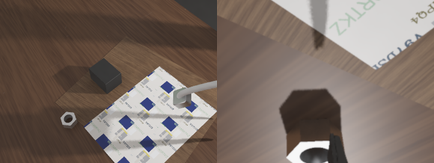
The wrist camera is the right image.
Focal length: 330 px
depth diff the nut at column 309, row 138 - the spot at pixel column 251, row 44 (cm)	3.0
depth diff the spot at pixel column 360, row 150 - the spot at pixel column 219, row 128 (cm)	2.6
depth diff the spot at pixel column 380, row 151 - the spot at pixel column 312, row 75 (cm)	5.1
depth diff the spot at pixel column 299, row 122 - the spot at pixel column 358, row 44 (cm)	3.4
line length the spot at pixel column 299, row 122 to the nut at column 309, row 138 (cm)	1.1
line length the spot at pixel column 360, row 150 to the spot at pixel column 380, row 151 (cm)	1.2
